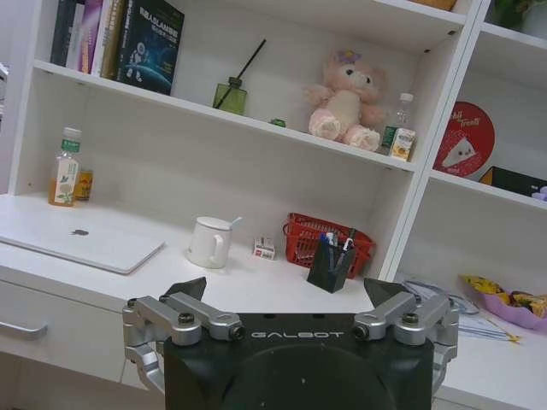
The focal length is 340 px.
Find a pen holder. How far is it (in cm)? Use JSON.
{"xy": [333, 260], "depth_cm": 78.7}
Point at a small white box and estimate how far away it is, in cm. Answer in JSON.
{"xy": [265, 249], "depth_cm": 91.0}
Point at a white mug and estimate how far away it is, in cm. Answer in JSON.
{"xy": [209, 243], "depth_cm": 72.3}
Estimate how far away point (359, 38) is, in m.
0.967
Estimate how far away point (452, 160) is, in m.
0.953
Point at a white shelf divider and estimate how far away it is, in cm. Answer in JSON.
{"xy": [234, 120], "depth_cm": 72.5}
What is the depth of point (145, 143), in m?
1.052
